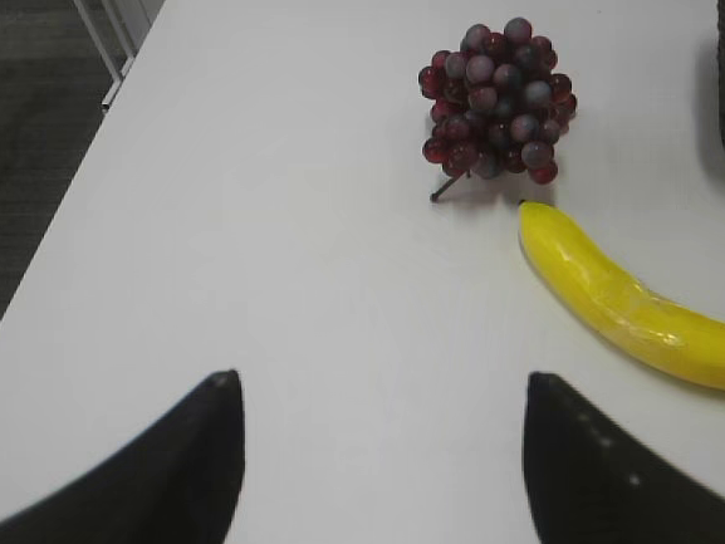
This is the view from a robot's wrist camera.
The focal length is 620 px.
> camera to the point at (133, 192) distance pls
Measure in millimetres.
~451 millimeters
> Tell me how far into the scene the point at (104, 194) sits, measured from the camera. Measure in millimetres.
~453 millimeters
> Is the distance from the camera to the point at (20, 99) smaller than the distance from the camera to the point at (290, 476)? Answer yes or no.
no
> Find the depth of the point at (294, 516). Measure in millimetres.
~315 millimeters
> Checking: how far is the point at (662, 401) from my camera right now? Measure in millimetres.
~333 millimeters
